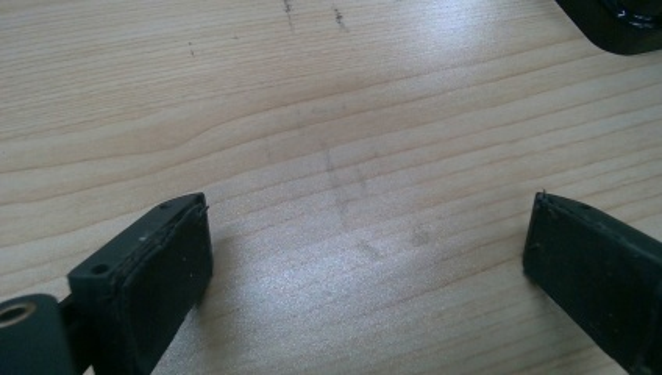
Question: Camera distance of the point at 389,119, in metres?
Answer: 0.123 metres from the camera.

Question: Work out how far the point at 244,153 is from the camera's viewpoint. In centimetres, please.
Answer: Depth: 11.7 centimetres.

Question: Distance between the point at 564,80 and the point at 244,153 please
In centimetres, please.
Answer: Roughly 12.5 centimetres in a straight line.

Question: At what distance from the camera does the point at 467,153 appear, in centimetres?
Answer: It's 11.6 centimetres away.

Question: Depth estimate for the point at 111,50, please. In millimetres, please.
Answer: Maybe 140 millimetres.

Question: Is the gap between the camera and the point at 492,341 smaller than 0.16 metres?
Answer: yes

